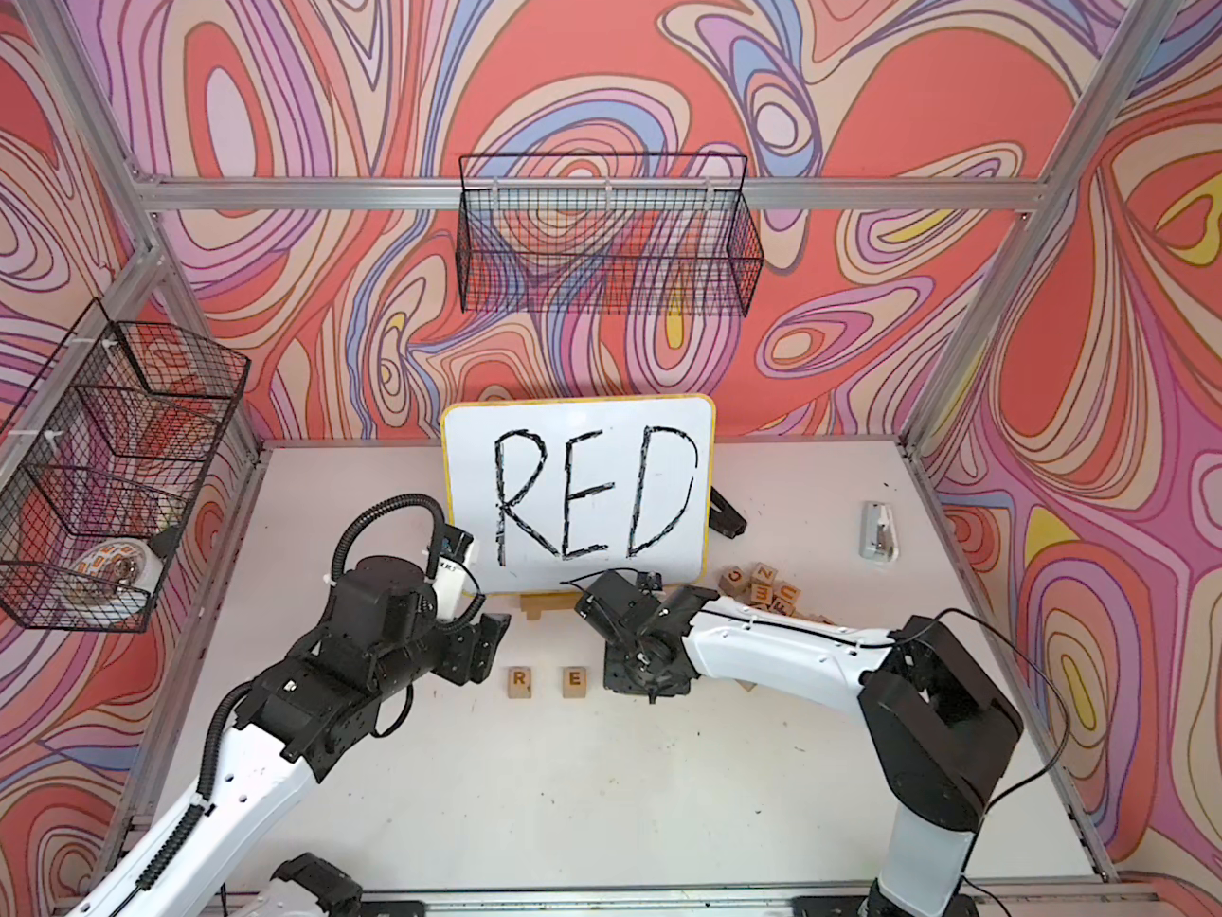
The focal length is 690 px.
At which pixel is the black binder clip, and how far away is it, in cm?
(726, 517), 109.6 cm
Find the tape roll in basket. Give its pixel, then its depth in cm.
(113, 560), 74.3 cm
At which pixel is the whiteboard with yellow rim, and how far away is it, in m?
(545, 494), 0.912 m
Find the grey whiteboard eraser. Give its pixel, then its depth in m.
(879, 524), 1.086 m
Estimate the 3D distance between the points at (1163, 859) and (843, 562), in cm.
48.2
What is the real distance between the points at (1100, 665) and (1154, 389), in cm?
33.2
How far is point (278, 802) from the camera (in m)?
0.478
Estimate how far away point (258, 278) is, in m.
1.018
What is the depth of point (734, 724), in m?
0.911
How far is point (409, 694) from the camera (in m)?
0.673
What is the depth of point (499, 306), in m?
1.073
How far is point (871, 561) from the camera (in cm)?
106.0
